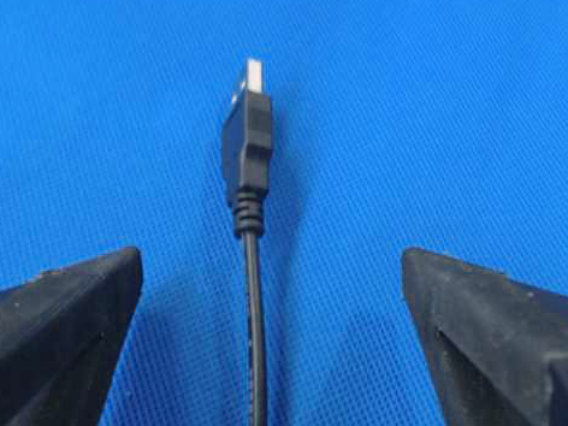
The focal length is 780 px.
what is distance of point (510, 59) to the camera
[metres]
Approx. 0.217 metres.
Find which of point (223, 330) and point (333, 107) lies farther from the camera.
Point (333, 107).
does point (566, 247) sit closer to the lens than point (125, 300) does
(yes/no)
No.
